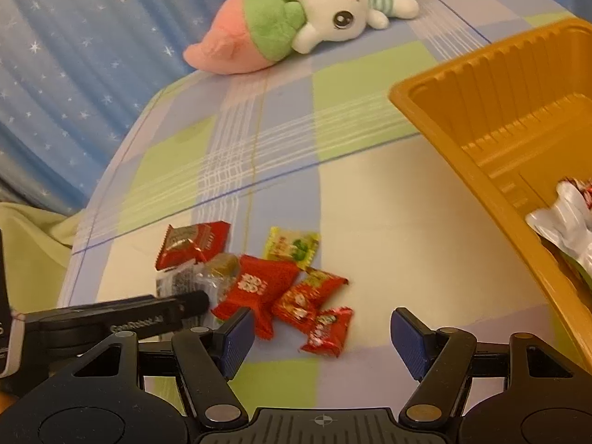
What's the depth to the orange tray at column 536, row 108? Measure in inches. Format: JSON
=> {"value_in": 9.5}
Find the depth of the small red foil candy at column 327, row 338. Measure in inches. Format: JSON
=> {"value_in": 7.7}
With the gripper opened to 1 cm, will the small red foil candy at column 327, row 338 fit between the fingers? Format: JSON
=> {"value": false}
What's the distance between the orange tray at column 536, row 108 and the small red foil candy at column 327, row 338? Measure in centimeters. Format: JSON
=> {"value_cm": 25.1}
